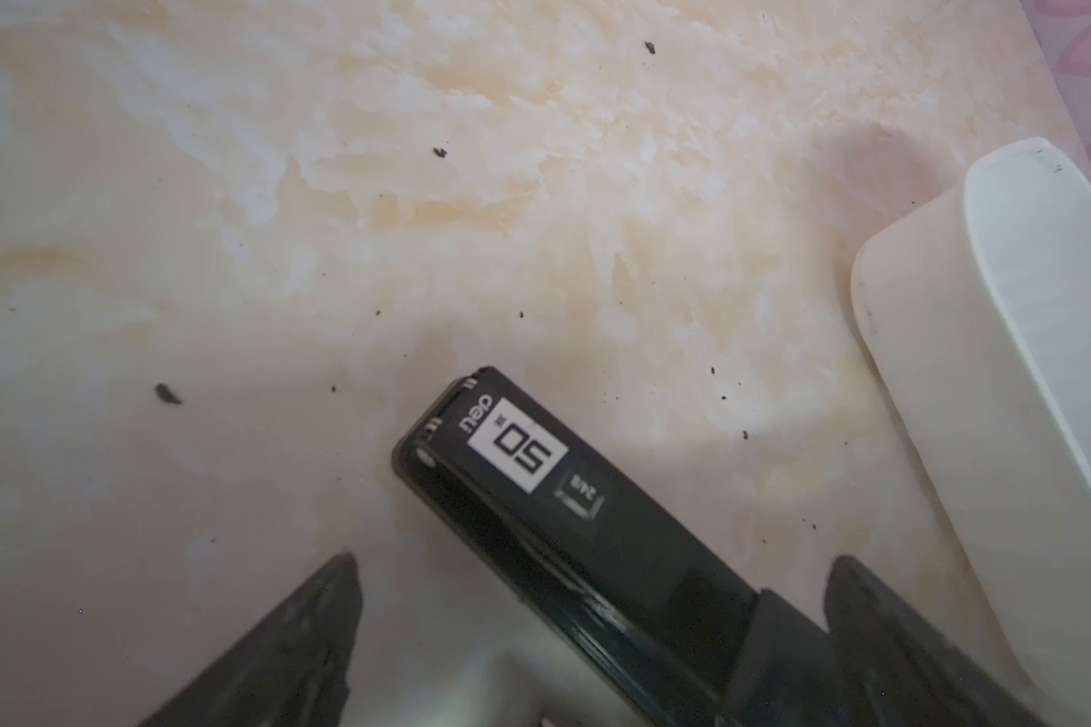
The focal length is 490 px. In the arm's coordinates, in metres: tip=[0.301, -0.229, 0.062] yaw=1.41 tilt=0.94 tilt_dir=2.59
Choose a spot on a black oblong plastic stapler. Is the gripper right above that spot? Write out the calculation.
Black oblong plastic stapler: pixel (589, 518)
Going straight down, the gripper lands at: (536, 574)
Gap right in the image ≈ 0.007 m
Gap up in the image ≈ 0.011 m
Image right, in the arm's axes = (cos(yaw), sin(yaw)) = (cos(1.41), sin(1.41)) = (0.160, 0.987)
Image up, in the arm's axes = (-sin(yaw), cos(yaw)) = (-0.987, 0.160)
Move = gap right × image right + gap up × image up = 0.007 × (0.160, 0.987) + 0.011 × (-0.987, 0.160) = (-0.010, 0.009) m
Goal = tip + move = (0.301, -0.229) + (-0.010, 0.009) = (0.291, -0.220) m
Distance to move = √((-0.010)² + 0.009²) = 0.013 m
Lined up (within 0.02 m)? 0.013 < 0.02, so yes
